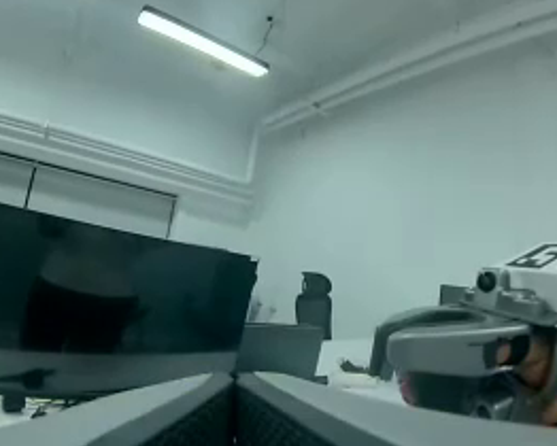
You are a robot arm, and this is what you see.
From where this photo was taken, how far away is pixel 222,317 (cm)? It's 74.4 cm away.
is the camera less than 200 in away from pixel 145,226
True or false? true
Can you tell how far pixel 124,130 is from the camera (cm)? I'd estimate 325.4 cm.
